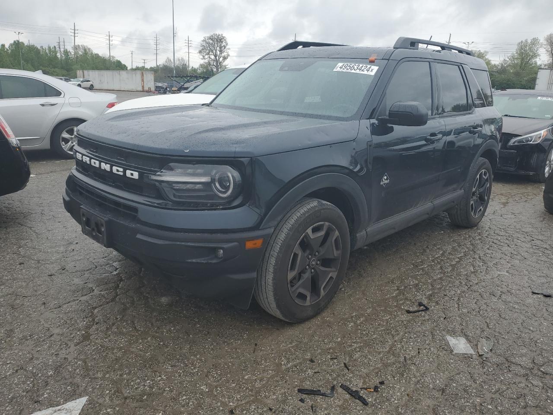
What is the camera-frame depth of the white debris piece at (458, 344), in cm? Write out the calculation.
Edges: (446, 336), (474, 354)
Actual size parallel to the image plane ≈ 20.8 cm
Size in pixels = √((474 - 446)² + (354 - 336)²) = 33 px
Focal length ≈ 440 px
Distance from the camera = focal length · actual size / size in pixels = 440 · 20.8 / 33 = 277.3 cm
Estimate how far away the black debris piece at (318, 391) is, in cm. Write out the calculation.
Edges: (297, 392), (335, 388)
Actual size parallel to the image plane ≈ 19.5 cm
Size in pixels = √((335 - 297)² + (392 - 388)²) = 38 px
Distance from the camera = focal length · actual size / size in pixels = 440 · 19.5 / 38 = 225.8 cm
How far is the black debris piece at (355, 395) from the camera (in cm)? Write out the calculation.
Edges: (340, 384), (368, 404)
Actual size parallel to the image plane ≈ 18.0 cm
Size in pixels = √((368 - 340)² + (404 - 384)²) = 34 px
Distance from the camera = focal length · actual size / size in pixels = 440 · 18.0 / 34 = 232.9 cm
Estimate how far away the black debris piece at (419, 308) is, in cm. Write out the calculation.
Edges: (405, 310), (428, 306)
Actual size parallel to the image plane ≈ 16.9 cm
Size in pixels = √((428 - 405)² + (310 - 306)²) = 23 px
Distance from the camera = focal length · actual size / size in pixels = 440 · 16.9 / 23 = 323.3 cm
